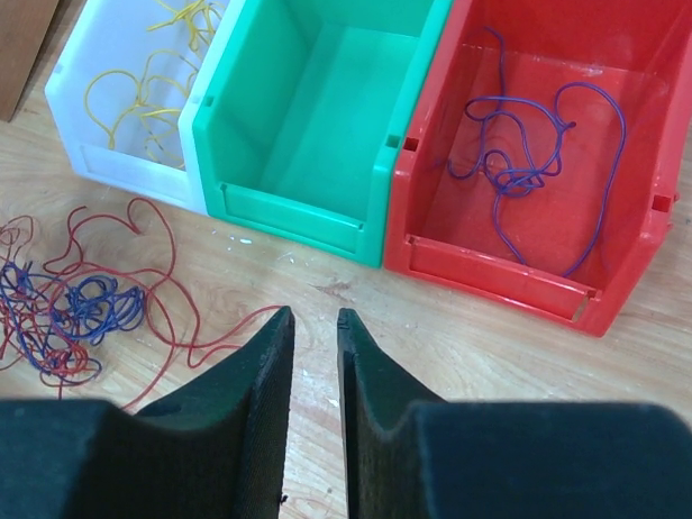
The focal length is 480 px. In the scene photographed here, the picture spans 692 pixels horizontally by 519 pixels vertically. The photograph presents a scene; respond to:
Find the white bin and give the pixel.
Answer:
[124,164]

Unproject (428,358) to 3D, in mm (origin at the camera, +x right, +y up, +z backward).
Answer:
(49, -60, -292)

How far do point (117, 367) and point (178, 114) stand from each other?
196 millimetres

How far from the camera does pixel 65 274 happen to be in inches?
14.54

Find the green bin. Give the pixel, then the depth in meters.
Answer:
(292, 203), 0.285 meters

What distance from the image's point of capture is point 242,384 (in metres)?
0.09

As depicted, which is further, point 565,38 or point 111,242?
point 111,242

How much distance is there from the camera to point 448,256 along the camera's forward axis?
0.26 meters

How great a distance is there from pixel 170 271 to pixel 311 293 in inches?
4.32

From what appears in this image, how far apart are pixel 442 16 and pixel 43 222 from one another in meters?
0.34

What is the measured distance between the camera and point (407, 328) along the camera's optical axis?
299 mm

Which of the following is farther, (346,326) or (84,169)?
(84,169)

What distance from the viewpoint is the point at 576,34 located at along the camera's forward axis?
11.23 inches

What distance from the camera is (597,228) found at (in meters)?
0.28

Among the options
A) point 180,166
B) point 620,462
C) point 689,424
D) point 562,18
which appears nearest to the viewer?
point 620,462

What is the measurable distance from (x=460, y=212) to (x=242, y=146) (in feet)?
0.48

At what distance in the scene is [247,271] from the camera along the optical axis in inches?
13.11

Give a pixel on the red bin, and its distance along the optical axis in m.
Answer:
[506,265], 0.250 m

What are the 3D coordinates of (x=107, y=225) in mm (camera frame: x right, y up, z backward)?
(-186, 27, -371)

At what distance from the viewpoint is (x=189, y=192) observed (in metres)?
0.31
